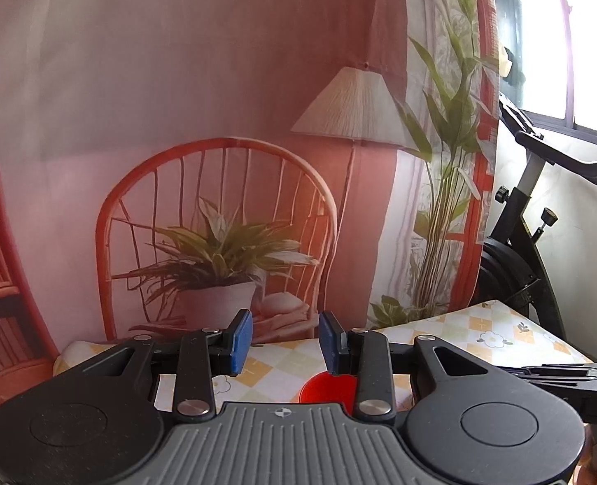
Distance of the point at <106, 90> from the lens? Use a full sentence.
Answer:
Measured from the camera, the point at <106, 90> is 30 cm away.
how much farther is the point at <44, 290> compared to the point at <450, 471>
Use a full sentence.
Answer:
The distance from the camera to the point at <44, 290> exceeds that to the point at <450, 471> by 32 cm.
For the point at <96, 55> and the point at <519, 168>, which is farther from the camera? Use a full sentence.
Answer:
In terms of distance to the camera, between the point at <96, 55> and the point at <519, 168> the larger belongs to the point at <519, 168>.
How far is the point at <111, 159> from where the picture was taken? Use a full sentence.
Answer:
In this image, the depth of the point at <111, 159> is roughly 34 cm.
